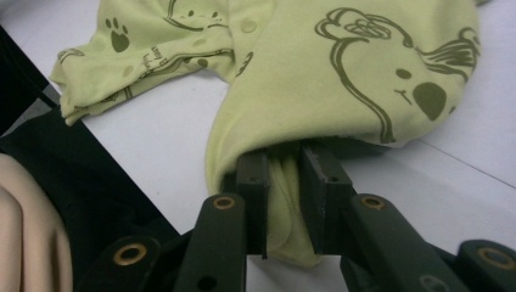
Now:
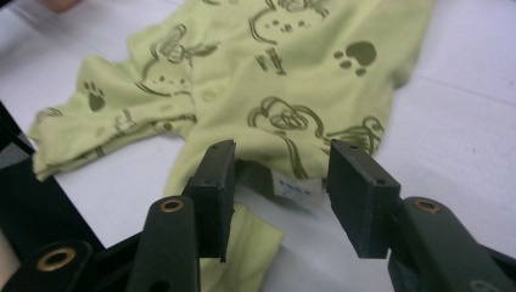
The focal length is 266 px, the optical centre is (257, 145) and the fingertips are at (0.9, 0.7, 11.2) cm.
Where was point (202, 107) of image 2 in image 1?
[241, 40]
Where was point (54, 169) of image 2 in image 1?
[81, 112]
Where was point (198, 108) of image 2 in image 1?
[237, 42]
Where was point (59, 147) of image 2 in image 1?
[85, 88]
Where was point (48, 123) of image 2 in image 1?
[71, 63]
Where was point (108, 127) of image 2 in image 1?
[136, 65]
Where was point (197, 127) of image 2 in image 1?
[237, 66]
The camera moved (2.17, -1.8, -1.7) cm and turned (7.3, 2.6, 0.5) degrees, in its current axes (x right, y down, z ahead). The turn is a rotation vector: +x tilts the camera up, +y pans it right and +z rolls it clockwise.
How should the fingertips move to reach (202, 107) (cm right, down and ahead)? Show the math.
In image 1: (241, 40)
Lens distortion: small
Corrected for the turn = (241, 40) rotated by (-7.3, -2.6, -0.5) degrees = (229, 77)
Parallax in y = 77 - 107 = -30 px
Pixels from centre = 77 - 145 = -68 px
Depth = (focal length × move down - pixels from centre × move ahead) / parallax = (266 × (-1.8) - (-68) × (-1.7)) / (-30) = (-478.8 - 115.6) / (-30) = -594.4 / (-30) = 19.8 cm
Right of the camera = (x - centre x) × depth / focal length = (202 - 257) × 19.8 / 266 = -4.1 cm
Down from the camera = (y - centre y) × depth / focal length = (107 - 145) × 19.8 / 266 = -2.8 cm
Offset = (right, down, depth) - fingertips = (-4.1, -2.8, 19.8) - (0.9, 0.7, 11.2) = (-5.0, -3.5, 8.6) cm
Between the fingers? no
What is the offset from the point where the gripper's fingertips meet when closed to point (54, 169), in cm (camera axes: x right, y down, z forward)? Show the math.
In image 1: (81, 112)
Lens distortion: small
Corrected for the turn = (81, 112) rotated by (-7.3, -2.6, -0.5) degrees = (64, 147)
Parallax in y = 147 - 169 = -22 px
Pixels from centre = 147 - 145 = 2 px
Depth = (focal length × move down - pixels from centre × move ahead) / parallax = (266 × (-1.8) - 2 × (-1.7)) / (-22) = (-478.8 - (-3.4)) / (-22) = -475.4 / (-22) = 21.6 cm
Right of the camera ≈ -16.7 cm
Down from the camera ≈ 2.0 cm
Offset = (right, down, depth) - fingertips = (-16.7, 2.0, 21.6) - (0.9, 0.7, 11.2) = (-17.6, 1.3, 10.4) cm
Between the fingers? no
